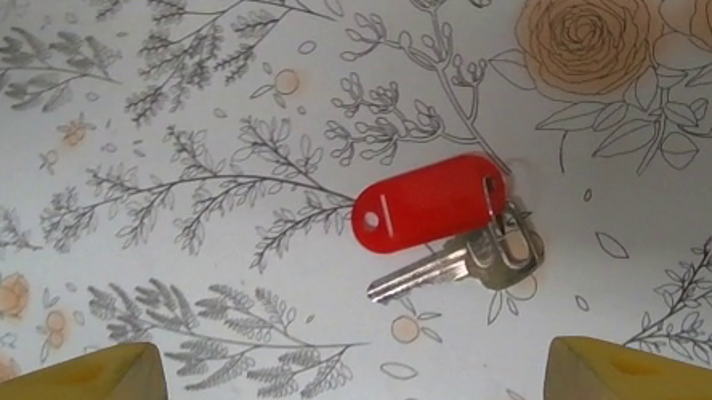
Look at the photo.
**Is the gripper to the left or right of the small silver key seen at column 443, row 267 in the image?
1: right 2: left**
2

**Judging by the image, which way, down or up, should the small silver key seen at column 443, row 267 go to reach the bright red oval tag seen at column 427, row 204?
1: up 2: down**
1

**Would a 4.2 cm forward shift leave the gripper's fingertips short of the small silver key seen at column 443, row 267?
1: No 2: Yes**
2

